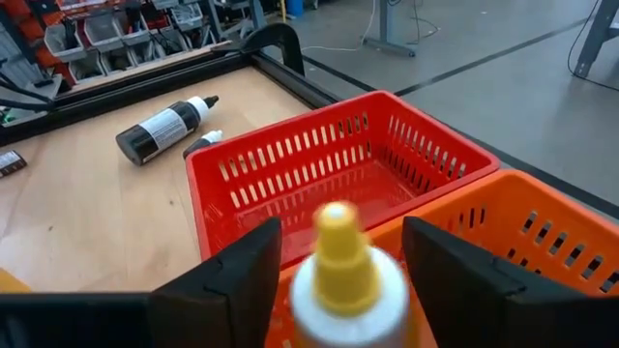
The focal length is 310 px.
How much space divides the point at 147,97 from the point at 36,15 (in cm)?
179.3

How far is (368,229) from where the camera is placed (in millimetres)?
135

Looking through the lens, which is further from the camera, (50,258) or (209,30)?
(209,30)

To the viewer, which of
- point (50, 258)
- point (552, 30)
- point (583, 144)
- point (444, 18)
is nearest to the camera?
point (50, 258)

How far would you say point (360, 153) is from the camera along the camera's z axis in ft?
0.821

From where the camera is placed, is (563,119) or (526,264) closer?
(526,264)

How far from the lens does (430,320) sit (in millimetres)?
87

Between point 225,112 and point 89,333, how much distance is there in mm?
362

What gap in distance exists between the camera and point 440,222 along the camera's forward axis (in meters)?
0.143

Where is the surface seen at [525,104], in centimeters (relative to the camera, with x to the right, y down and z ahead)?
(122.6, -40.6, 176.7)

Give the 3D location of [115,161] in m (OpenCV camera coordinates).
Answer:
(-0.203, -0.015, 0.323)

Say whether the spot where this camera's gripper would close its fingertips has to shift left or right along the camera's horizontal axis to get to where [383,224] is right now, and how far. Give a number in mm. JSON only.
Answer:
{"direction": "right", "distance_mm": 21}

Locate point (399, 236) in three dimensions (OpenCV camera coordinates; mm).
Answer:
(39, 26, 136)

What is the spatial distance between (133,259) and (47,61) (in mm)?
2413

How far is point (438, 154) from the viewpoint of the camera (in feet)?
0.634

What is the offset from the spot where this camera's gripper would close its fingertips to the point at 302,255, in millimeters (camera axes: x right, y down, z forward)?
(-14, 15, 21)

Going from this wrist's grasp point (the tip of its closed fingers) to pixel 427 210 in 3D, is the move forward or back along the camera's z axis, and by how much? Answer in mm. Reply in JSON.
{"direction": "forward", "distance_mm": 29}

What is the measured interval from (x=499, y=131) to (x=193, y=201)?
1793mm

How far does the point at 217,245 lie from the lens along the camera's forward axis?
0.497ft

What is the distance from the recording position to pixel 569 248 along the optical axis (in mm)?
131

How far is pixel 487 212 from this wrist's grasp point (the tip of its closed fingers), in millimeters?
88

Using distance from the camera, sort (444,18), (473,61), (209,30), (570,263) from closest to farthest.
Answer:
(570,263) → (209,30) → (473,61) → (444,18)

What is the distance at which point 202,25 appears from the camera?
1815 millimetres

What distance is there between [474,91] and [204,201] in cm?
216.9

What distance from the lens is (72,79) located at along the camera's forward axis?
1644 mm

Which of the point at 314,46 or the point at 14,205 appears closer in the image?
the point at 14,205

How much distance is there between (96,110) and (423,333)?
47.0 centimetres
